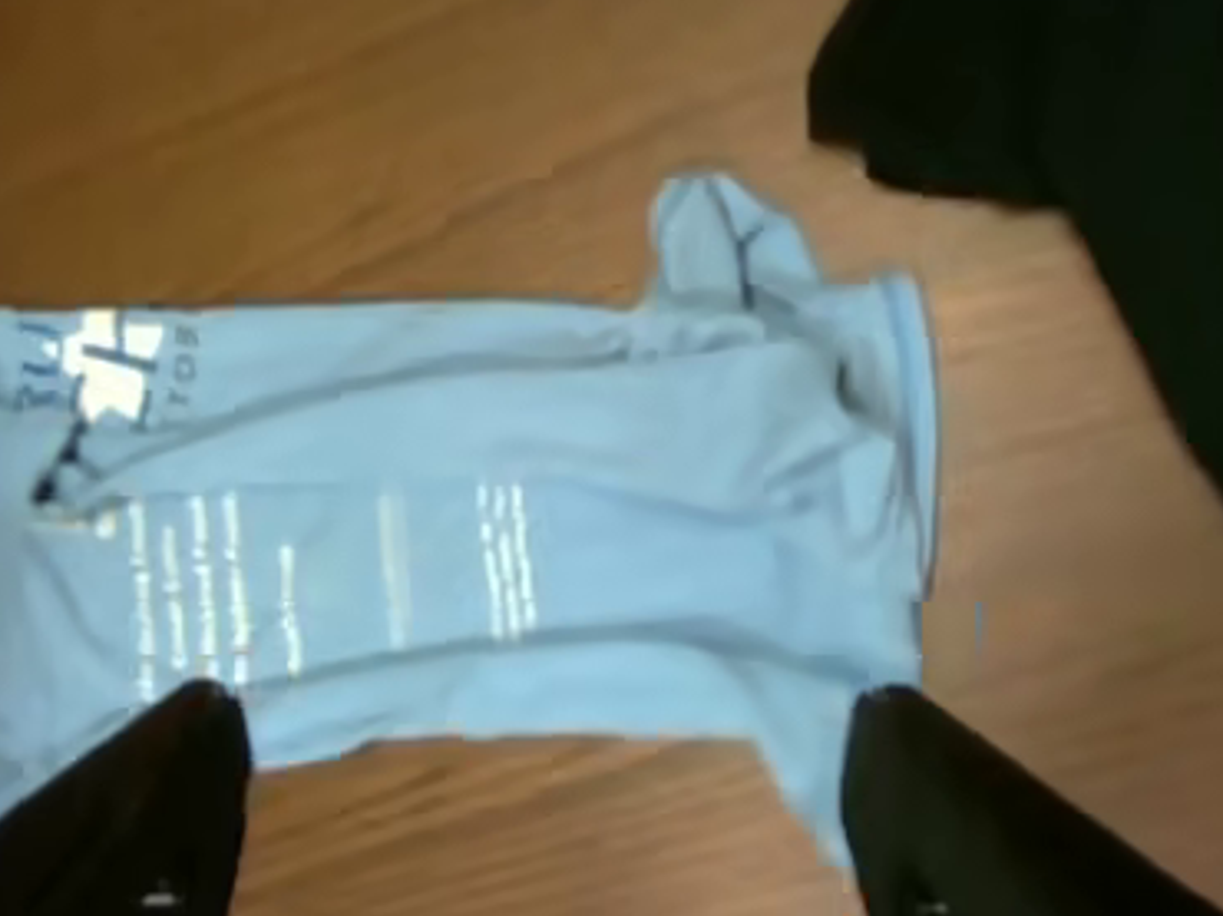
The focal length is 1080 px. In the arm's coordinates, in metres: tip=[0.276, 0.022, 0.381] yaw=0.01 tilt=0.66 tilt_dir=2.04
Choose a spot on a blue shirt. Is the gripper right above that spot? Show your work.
Blue shirt: at (454, 550)
Where the gripper would land: (843, 561)
Offset right in the image ≈ -0.185 m
Offset up in the image ≈ 0.000 m
Image right, in the arm's axes = (cos(yaw), sin(yaw)) = (cos(0.01), sin(0.01)) = (1.000, 0.010)
Image up, in the arm's axes = (-sin(yaw), cos(yaw)) = (-0.010, 1.000)
Move = offset right × image right + offset up × image up = -0.185 × (1.000, 0.010) + 0.000 × (-0.010, 1.000) = (-0.185, -0.002) m
Target = tip + move = (0.276, 0.022) + (-0.185, -0.002) = (0.091, 0.020) m
Distance to move = √((-0.185)² + (-0.002)²) = 0.185 m
Lined up (within 0.02 m)? 0.185 ≥ 0.02, so no
